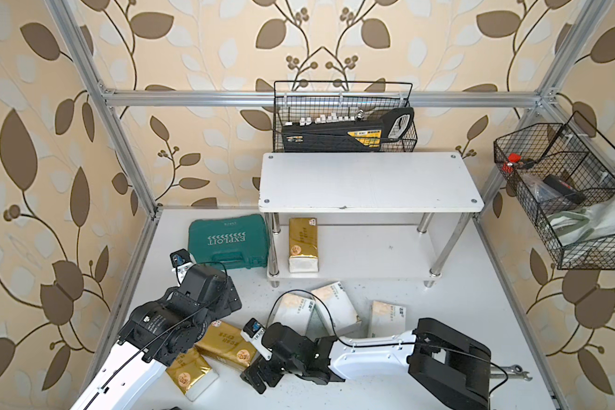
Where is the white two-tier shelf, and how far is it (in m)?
(377, 216), 1.233 m
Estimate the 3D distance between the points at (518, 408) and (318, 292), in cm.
54.8
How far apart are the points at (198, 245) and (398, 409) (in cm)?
71.5
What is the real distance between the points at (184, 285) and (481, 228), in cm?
111.0
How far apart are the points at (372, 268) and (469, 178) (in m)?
0.346
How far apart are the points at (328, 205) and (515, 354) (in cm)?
64.6
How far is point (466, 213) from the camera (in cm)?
78.5
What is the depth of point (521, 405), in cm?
82.1
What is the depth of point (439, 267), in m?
0.952
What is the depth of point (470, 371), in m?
0.488
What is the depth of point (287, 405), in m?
0.823
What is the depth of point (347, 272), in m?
0.979
